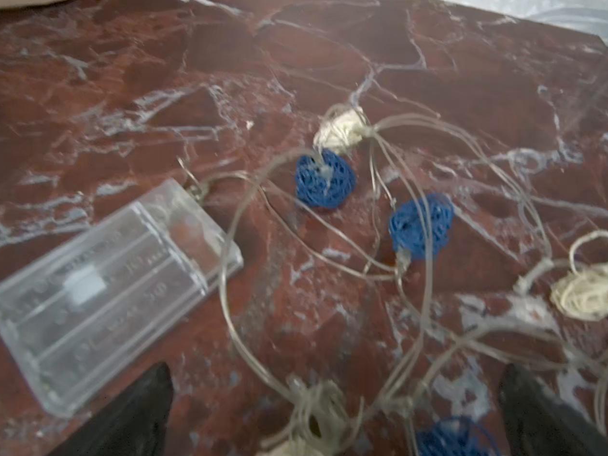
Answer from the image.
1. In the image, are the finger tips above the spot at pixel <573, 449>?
Yes.
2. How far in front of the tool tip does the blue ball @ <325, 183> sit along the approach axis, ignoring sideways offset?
Approximately 9 cm.
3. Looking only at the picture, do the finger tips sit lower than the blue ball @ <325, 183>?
Yes.
